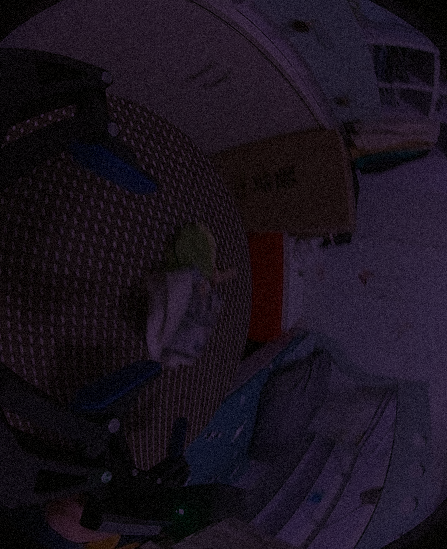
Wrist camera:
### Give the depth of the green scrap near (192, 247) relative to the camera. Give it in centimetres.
Roughly 24.2 centimeters.

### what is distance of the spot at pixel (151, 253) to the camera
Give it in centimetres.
Roughly 23.3 centimeters.

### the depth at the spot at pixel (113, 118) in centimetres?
Roughly 16.3 centimeters.

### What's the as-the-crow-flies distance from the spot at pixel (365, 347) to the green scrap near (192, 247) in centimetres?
Roughly 161.9 centimeters.

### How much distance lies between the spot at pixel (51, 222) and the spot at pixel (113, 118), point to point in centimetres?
Roughly 13.2 centimeters.

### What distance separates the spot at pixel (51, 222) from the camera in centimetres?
Roughly 14.2 centimeters.

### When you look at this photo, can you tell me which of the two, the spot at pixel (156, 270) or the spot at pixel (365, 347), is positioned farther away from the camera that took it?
The spot at pixel (365, 347).

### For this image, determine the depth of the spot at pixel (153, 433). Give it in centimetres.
Roughly 24.4 centimeters.

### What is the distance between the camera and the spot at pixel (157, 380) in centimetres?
Roughly 25.0 centimeters.

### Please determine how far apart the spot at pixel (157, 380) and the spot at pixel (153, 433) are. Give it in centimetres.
Roughly 10.1 centimeters.

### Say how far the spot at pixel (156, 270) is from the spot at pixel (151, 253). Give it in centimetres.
Roughly 2.1 centimeters.

